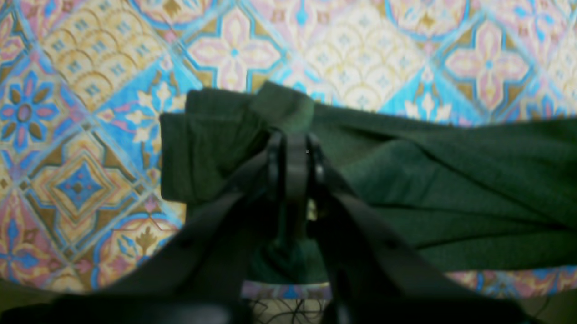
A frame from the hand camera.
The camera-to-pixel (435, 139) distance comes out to 20.2 centimeters.
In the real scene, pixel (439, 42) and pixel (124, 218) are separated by 33.6 centimeters, point to point.
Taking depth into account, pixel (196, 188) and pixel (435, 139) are 20.5 centimeters apart.
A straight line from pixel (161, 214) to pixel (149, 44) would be 16.0 centimeters long.
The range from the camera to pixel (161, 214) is 21.9 centimeters.
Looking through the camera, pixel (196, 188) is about 21.3 centimeters away.
